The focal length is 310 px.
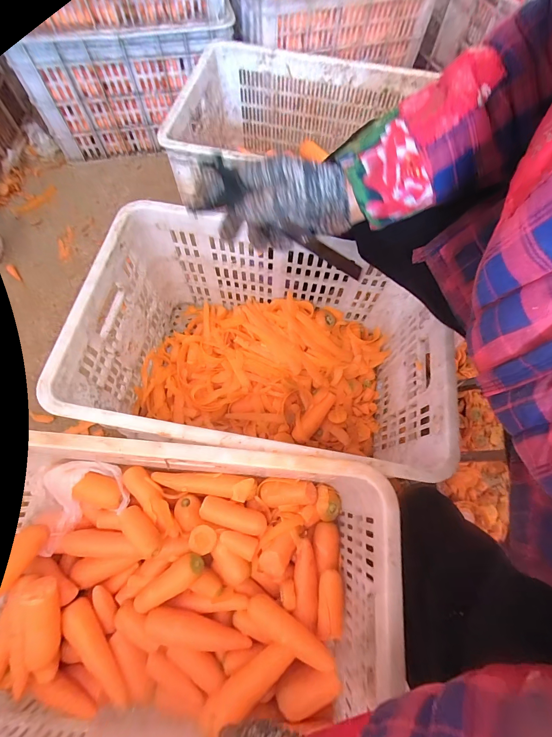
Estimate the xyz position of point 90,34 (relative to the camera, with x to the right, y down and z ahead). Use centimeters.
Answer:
(-39.1, -70.0, 66.1)

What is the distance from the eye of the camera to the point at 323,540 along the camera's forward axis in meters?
0.48

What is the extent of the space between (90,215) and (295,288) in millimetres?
619

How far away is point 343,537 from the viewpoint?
18.84 inches

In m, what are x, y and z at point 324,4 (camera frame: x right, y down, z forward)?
(0.116, -0.871, 0.753)

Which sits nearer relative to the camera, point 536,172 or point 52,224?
point 536,172

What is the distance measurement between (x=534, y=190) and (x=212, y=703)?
0.61m

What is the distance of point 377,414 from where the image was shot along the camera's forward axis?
646 mm

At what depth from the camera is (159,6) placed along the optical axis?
638 millimetres

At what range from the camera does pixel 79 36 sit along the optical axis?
0.66m

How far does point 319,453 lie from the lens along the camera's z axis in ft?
1.21

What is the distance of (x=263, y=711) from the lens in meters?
0.41

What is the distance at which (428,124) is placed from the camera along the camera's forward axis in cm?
26.1

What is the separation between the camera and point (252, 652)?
452mm

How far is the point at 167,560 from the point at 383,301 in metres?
0.58

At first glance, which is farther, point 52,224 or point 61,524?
point 52,224

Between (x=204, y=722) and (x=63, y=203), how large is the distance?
3.642 feet

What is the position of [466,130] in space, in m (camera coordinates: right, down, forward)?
(0.154, -0.193, 0.254)

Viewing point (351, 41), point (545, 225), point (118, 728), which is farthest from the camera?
point (351, 41)

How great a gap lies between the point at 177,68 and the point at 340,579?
109.5 centimetres

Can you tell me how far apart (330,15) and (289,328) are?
2.648 feet

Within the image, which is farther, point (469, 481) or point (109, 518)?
point (469, 481)

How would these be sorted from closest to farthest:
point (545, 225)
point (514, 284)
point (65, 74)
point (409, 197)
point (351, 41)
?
point (545, 225)
point (514, 284)
point (409, 197)
point (65, 74)
point (351, 41)
